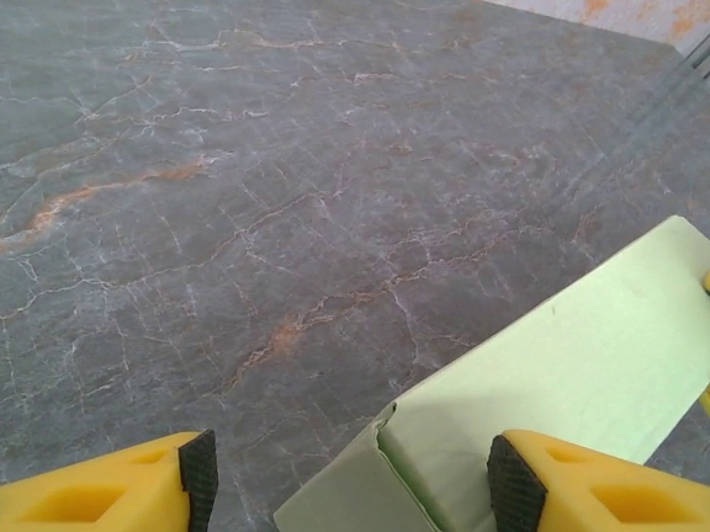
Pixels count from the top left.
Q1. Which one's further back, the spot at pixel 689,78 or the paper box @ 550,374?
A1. The spot at pixel 689,78 is the more distant one.

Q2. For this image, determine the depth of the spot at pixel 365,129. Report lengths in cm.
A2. Around 30.8 cm.

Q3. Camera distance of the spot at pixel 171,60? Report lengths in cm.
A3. Its depth is about 28.3 cm.

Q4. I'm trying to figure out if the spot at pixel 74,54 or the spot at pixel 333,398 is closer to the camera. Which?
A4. It looks like the spot at pixel 333,398 is nearer.

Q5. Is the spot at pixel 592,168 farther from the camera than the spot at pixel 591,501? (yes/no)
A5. Yes

